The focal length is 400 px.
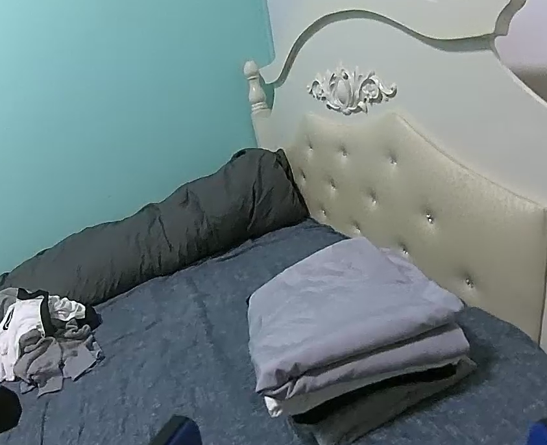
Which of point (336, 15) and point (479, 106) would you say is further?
point (336, 15)

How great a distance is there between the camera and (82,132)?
4.483 ft

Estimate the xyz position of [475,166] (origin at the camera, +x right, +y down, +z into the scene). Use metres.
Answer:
(0.310, -0.100, 0.574)

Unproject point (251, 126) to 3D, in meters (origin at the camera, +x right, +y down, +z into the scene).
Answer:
(-0.099, -0.386, 1.587)

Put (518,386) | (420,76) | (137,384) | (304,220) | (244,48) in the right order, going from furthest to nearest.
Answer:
(244,48)
(304,220)
(137,384)
(420,76)
(518,386)

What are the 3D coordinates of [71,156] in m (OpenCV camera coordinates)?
(-0.769, -0.278, 1.368)

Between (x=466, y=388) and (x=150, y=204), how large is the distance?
3.894ft

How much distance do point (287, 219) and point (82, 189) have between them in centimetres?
80.2

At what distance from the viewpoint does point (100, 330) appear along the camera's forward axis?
102.4 centimetres

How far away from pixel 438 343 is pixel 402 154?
1.345ft

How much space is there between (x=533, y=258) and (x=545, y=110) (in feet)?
0.718

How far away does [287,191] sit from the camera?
1.235m

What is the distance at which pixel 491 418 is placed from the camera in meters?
0.396

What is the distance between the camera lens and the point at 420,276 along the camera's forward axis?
54.6cm

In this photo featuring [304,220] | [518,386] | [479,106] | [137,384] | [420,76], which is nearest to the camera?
[518,386]

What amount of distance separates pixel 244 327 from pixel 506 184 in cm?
59.3

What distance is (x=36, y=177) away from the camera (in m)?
1.331

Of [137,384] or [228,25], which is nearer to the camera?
[137,384]

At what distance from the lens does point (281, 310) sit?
0.584 m

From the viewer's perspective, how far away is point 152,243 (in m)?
1.216

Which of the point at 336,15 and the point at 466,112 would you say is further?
the point at 336,15

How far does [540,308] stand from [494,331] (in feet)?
0.276

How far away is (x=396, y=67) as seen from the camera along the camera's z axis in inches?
26.90
